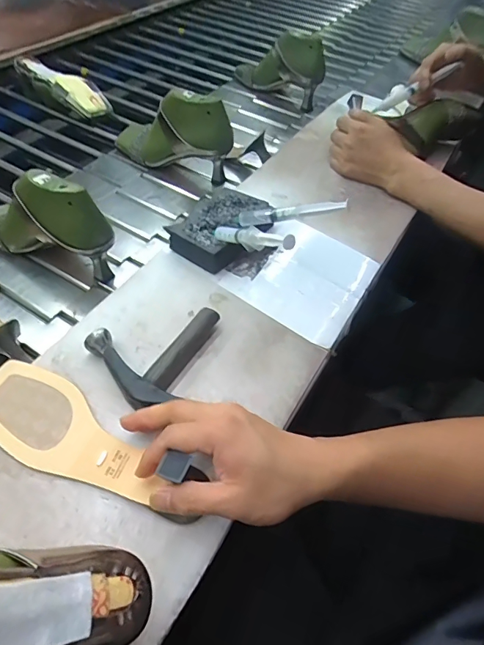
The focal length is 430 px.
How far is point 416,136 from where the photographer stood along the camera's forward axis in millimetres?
706

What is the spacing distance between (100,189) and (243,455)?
0.573m

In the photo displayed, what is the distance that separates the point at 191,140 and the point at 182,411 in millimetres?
503

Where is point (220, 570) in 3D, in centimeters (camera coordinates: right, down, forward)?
(-2.4, 27.2, 46.9)

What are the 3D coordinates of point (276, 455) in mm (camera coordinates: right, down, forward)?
(26, 100, 322)

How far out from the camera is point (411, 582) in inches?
17.83

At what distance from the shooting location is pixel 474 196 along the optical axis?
0.609 meters

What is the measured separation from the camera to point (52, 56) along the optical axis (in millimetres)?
1078

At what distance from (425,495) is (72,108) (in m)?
0.904

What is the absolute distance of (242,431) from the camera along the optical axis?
0.324 meters

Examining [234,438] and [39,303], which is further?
[39,303]

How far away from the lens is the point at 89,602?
0.239m

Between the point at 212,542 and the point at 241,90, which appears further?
the point at 241,90

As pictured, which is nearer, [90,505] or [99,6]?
[90,505]

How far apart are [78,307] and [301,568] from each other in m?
0.415

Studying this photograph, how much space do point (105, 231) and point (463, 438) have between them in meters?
0.441

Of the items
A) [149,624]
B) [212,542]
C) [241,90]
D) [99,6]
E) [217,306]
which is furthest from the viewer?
[99,6]

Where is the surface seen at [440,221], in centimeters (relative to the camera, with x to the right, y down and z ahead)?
(29.5, -15.0, 63.8)

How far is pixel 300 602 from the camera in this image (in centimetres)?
45.7

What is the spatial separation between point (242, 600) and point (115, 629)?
10.00 inches

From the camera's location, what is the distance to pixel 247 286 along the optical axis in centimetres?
52.7

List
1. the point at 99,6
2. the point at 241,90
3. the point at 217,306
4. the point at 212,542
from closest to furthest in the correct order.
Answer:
the point at 212,542 < the point at 217,306 < the point at 241,90 < the point at 99,6

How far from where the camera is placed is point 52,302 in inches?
22.23
